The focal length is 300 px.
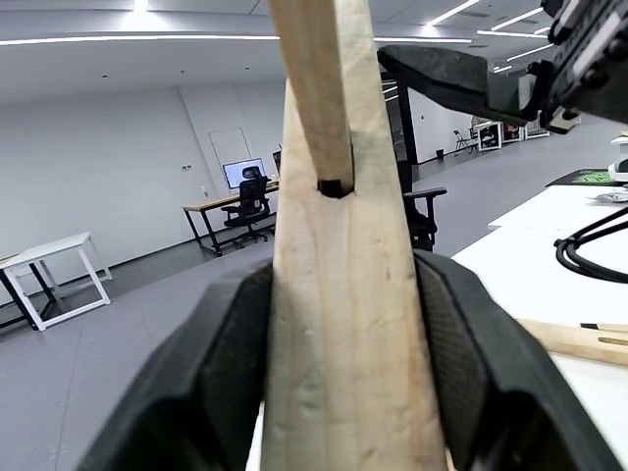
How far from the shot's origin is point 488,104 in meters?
0.160

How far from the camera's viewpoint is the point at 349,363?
2.83 inches

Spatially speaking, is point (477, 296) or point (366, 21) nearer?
point (477, 296)

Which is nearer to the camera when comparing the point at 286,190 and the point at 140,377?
the point at 140,377

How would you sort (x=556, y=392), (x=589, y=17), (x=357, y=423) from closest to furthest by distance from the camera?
1. (x=556, y=392)
2. (x=357, y=423)
3. (x=589, y=17)

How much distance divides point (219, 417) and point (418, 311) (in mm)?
51

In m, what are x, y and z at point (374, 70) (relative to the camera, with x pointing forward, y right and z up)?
(0.115, 0.021, 0.070)

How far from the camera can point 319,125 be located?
73 mm

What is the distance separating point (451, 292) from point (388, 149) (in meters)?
0.054

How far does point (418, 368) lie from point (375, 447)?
2.0 cm

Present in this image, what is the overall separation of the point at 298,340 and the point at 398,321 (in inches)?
1.01

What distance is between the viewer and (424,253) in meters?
0.082

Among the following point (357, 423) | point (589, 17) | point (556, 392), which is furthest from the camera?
point (589, 17)

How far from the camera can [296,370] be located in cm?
7.3

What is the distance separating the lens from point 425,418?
6.6cm

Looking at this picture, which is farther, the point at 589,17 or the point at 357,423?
the point at 589,17

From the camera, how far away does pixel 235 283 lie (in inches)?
2.84

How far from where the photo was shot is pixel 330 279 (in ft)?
0.264

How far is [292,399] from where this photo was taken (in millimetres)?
70

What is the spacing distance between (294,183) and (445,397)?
0.071 m

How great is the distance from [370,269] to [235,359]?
0.040m

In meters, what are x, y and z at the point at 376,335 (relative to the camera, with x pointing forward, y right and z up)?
(0.074, 0.014, -0.021)

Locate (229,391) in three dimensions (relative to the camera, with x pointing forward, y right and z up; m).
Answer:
(0.060, -0.019, -0.028)
